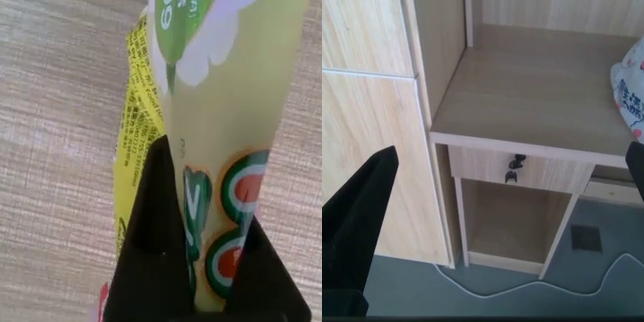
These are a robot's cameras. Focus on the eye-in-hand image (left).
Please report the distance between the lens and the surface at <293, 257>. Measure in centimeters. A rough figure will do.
About 21cm
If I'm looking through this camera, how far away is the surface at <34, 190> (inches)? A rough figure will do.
About 8in
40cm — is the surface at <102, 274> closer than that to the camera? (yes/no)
Yes
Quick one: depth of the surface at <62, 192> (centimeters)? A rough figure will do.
About 20cm
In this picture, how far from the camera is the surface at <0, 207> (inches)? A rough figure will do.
About 8in
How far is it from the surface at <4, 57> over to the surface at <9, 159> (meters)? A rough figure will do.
About 0.06m
